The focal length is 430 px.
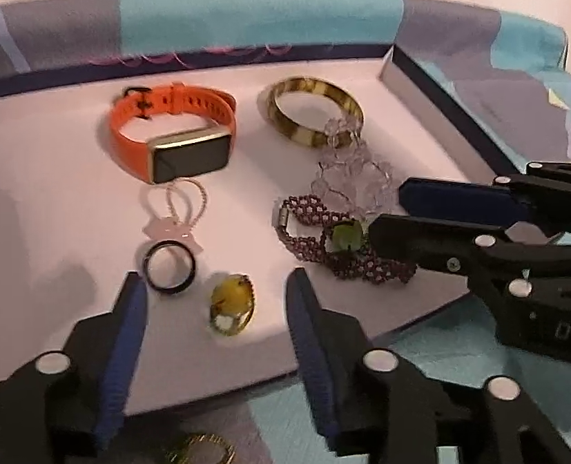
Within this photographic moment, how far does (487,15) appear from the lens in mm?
407

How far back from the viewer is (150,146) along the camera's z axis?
180 mm

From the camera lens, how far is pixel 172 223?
0.19m

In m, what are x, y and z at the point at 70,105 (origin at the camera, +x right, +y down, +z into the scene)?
(-0.121, -0.070, 0.210)

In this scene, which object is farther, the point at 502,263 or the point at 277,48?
the point at 277,48

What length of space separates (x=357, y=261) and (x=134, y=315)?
4.75 inches

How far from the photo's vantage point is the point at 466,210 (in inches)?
6.80

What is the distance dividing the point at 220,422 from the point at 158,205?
0.10 metres

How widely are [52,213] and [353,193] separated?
15.0cm

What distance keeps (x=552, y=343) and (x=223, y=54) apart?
226 mm

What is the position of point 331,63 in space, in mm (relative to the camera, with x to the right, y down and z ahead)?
(34, -116, 279)

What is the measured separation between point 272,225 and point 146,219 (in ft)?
0.19

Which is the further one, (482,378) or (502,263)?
(482,378)

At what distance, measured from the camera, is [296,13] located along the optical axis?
305mm

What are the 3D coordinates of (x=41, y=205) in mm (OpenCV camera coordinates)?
(-113, -10, 174)

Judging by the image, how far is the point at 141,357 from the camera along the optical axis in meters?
0.15

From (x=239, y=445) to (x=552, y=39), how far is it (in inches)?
25.08

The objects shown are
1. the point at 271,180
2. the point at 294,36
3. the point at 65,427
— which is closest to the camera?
the point at 65,427

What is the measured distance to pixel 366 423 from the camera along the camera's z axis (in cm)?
7.3

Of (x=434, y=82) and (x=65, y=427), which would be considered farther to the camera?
(x=434, y=82)

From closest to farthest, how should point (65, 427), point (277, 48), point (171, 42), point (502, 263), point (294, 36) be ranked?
point (65, 427) < point (502, 263) < point (277, 48) < point (171, 42) < point (294, 36)

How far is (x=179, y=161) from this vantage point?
0.632ft

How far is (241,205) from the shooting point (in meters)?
0.20
